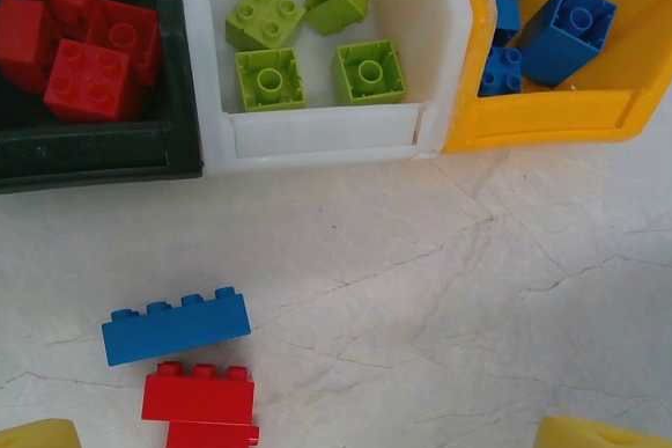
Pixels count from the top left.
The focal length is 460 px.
Sorting detections by x descending, would the long red lego at column 201, row 397 come before or after an object sitting exactly at the image centre?
after

Sorting detections by x ascending, would the long red lego at column 201, row 397 come before or after an object sitting exactly at the image centre?
before

Is the blue lego at column 135, row 336's pixel x-coordinate less than half the image width?
yes

Suppose the image is mirrored so that its top and bottom trade places. Is the orange-yellow bin at column 611, row 98 then on the right or left side?
right

